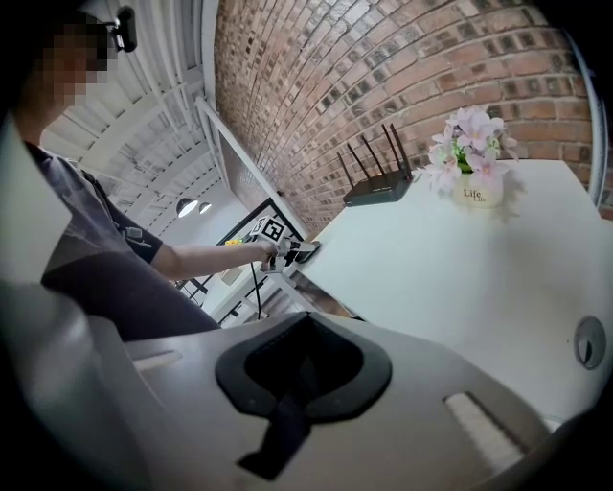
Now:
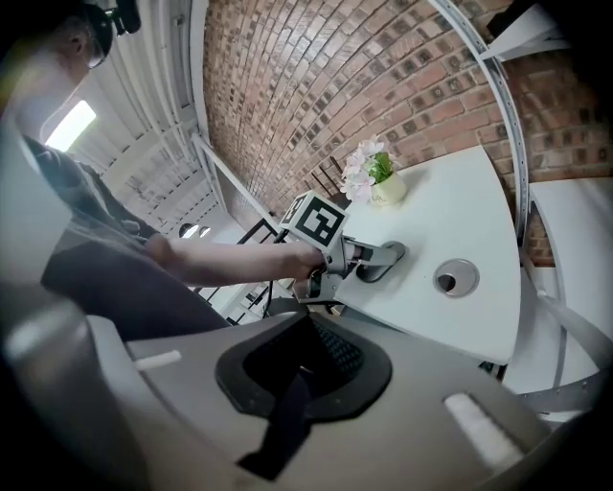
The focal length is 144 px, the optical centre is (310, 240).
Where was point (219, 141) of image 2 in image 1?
[227, 105]
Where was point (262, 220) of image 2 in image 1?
[269, 199]
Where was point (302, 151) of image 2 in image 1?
[336, 115]
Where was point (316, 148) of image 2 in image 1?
[358, 112]
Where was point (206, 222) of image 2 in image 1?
[207, 198]
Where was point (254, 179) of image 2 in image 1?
[263, 152]
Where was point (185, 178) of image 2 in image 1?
[186, 149]
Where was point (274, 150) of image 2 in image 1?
[295, 113]
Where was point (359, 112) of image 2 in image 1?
[433, 76]
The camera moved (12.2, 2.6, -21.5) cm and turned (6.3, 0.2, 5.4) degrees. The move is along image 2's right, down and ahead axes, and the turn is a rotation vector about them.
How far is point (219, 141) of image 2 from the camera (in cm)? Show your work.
Same point in image 1: (227, 105)
Lens distortion: too large to triangulate
Depth by eye ~ 146.3 cm
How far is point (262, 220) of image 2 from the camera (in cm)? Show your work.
Same point in image 1: (269, 199)
Lens distortion: small
Without the rotation = (269, 199) rotated by (-6.3, -0.2, -5.4) degrees = (267, 220)
Disparity in x = 267 - 262 = 5 px, too small to triangulate
Depth by eye ~ 206.1 cm
